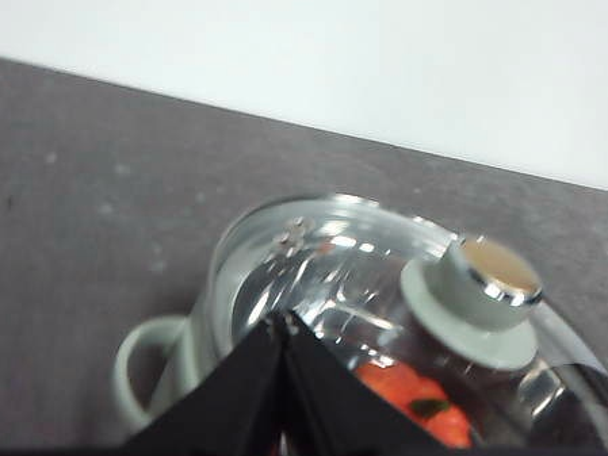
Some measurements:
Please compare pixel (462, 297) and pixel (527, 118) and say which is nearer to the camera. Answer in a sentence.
From the camera's viewpoint, the closer of pixel (462, 297) and pixel (527, 118) is pixel (462, 297).
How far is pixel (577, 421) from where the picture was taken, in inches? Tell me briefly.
The distance from the camera to pixel (577, 421) is 13.8 in.
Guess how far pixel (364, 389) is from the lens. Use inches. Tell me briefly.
The depth at pixel (364, 389) is 3.8 in.
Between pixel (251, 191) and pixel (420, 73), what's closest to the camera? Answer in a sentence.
Between pixel (251, 191) and pixel (420, 73), the one more in the foreground is pixel (251, 191).
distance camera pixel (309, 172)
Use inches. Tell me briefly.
Along the camera's viewing axis, pixel (309, 172) is 29.3 in out.
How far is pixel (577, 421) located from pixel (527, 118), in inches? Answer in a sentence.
The vector from pixel (577, 421) to pixel (527, 118) has a length of 27.9 in.
